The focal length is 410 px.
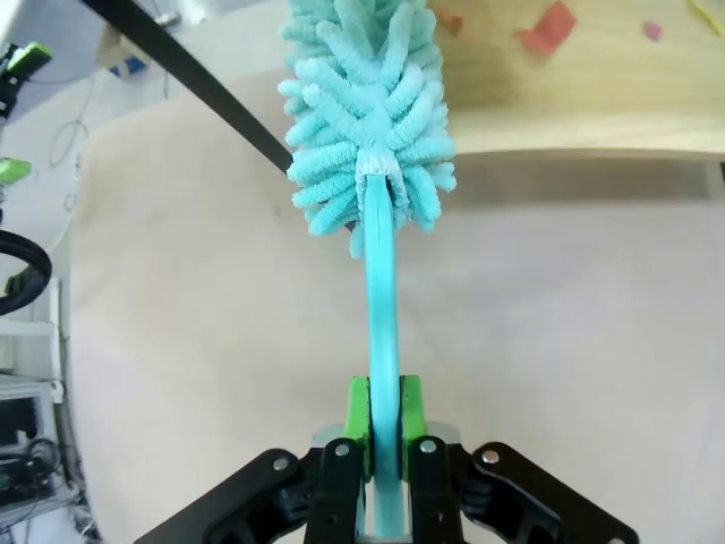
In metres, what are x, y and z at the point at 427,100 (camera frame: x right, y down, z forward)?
(0.022, -0.061, 0.126)

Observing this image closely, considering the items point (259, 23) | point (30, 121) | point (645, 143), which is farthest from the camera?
point (30, 121)

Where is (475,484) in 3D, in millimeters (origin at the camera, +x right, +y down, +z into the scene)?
(30, 53, 95)

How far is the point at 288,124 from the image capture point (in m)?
0.40

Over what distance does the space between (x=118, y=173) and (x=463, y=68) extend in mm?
443

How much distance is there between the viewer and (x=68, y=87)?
1742mm

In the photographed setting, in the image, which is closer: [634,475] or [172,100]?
[634,475]

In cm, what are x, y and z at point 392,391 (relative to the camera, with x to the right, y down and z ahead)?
(1.0, 3.4, 12.1)

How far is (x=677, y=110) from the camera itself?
17.0 centimetres

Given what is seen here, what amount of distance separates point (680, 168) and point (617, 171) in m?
0.08

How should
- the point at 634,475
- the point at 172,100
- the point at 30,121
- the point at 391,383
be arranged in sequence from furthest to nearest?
the point at 30,121 > the point at 172,100 > the point at 634,475 > the point at 391,383

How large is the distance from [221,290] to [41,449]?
5.655ft

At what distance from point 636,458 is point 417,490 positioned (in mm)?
341

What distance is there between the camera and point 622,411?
0.30 metres

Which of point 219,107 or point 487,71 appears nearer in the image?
point 219,107

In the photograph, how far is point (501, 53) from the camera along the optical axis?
19.6cm

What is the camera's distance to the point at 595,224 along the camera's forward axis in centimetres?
32.5

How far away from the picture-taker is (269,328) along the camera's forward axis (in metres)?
0.38

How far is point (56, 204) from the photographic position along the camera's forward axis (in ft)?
5.42

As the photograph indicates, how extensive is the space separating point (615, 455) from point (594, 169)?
10.53 inches

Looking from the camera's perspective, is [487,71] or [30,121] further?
[30,121]

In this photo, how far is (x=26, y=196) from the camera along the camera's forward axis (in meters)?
1.74

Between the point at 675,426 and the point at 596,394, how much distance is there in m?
0.10
